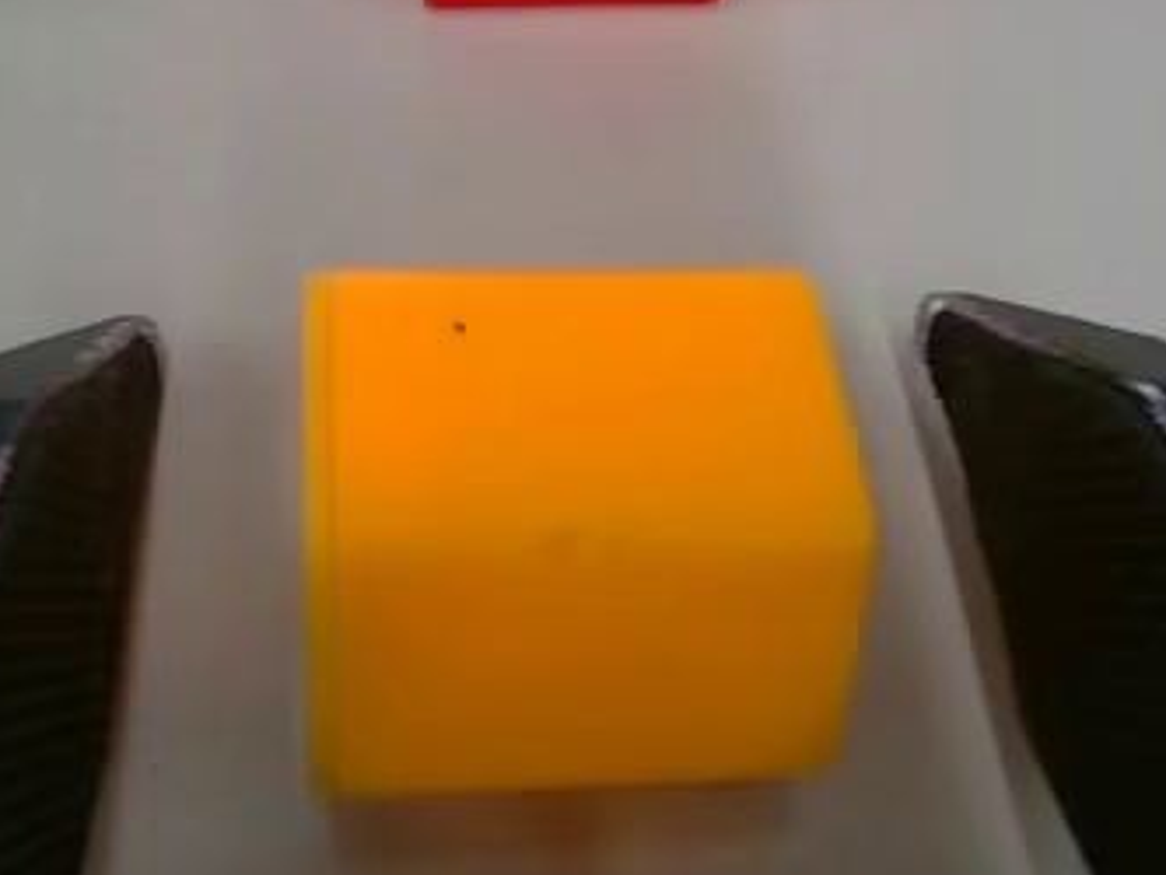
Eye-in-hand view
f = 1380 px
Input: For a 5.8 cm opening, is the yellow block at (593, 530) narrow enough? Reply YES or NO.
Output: YES.
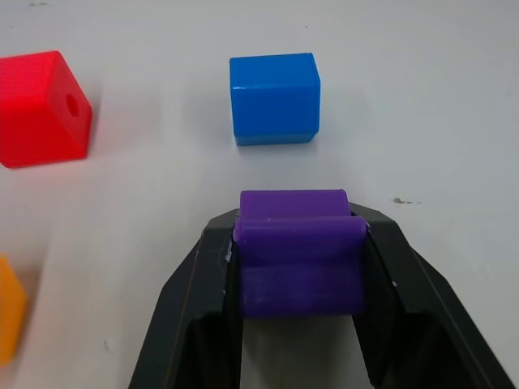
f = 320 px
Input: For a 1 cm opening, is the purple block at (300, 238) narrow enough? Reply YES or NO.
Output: NO.
